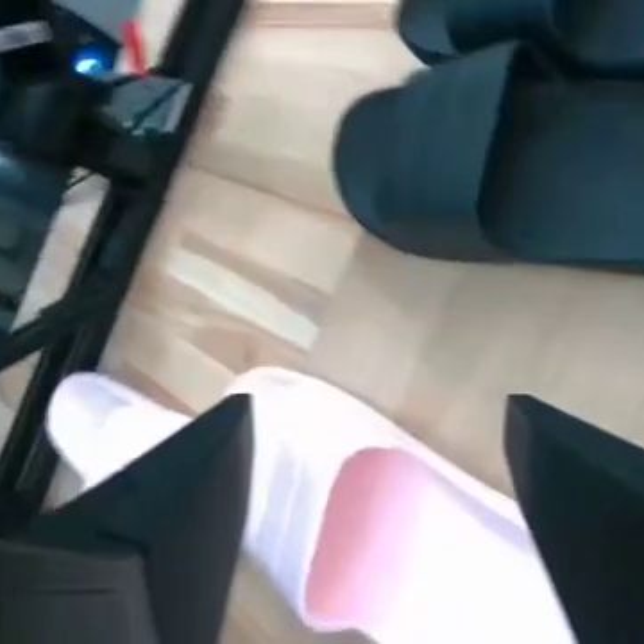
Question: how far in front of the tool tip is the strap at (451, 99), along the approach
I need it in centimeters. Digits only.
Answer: 18.6

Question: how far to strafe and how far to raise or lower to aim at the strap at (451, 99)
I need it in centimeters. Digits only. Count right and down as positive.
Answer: [+4.1, -5.5]

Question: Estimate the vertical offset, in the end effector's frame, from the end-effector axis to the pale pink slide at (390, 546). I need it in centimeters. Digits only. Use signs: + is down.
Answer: +16.7

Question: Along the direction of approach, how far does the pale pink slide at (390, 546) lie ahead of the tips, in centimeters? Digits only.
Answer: 15.0

